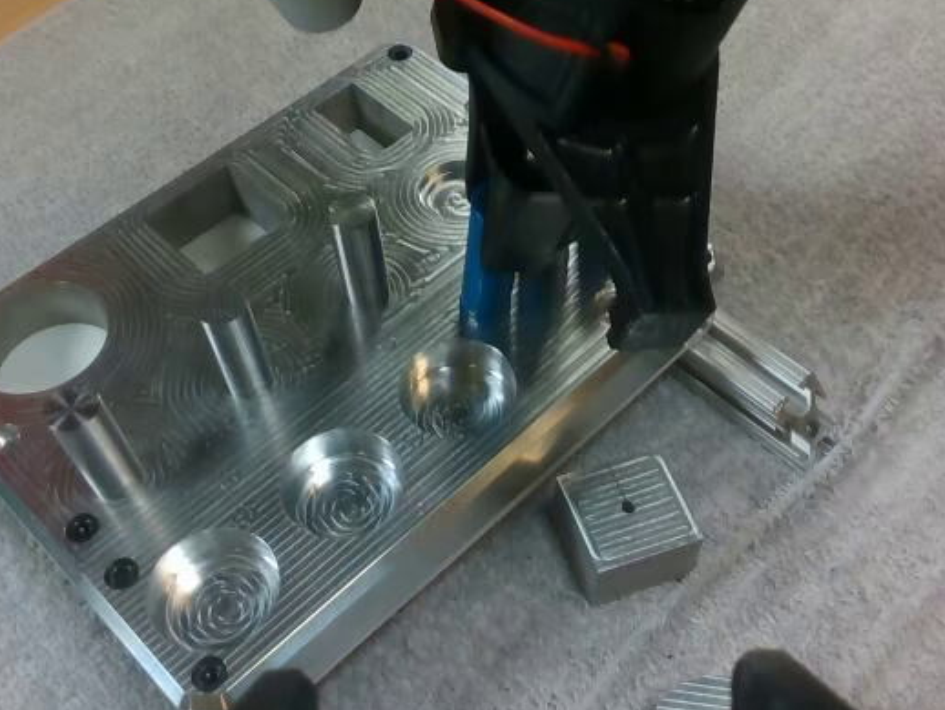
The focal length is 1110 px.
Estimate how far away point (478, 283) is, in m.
0.376
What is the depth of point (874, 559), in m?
0.402
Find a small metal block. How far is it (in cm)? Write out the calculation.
Position in the image: (630, 532)
Edge pixels: (609, 466), (647, 586)
Size in pixels = sqrt((647 - 609)^2 + (586 - 466)^2) = 126 px
Physical size ≈ 4.4 cm
Depth = focal length * physical size / size in pixels = 1110 * 4.4 / 126 = 38.8 cm
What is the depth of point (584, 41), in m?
0.243
